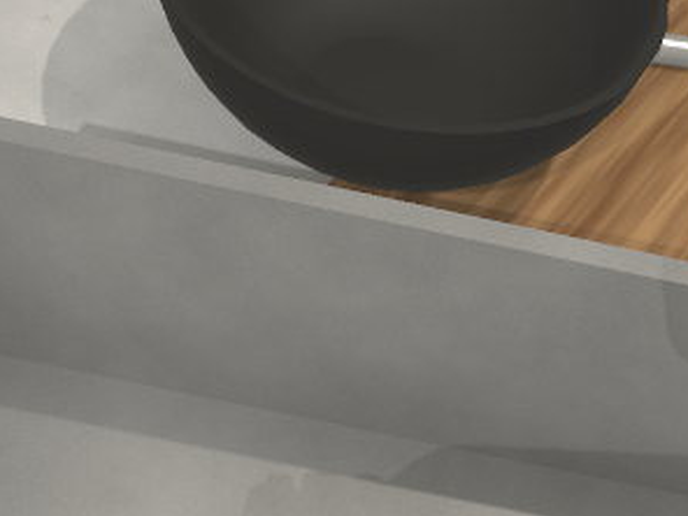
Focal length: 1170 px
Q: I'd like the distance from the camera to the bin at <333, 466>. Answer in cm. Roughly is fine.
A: 28
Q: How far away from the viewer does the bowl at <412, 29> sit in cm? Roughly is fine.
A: 39
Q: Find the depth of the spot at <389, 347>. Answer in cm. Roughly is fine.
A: 26
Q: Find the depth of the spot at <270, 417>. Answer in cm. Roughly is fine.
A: 28
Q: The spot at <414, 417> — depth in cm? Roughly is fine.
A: 28
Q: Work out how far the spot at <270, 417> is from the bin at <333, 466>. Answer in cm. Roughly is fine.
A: 2
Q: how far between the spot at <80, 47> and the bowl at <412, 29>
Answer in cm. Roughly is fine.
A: 11
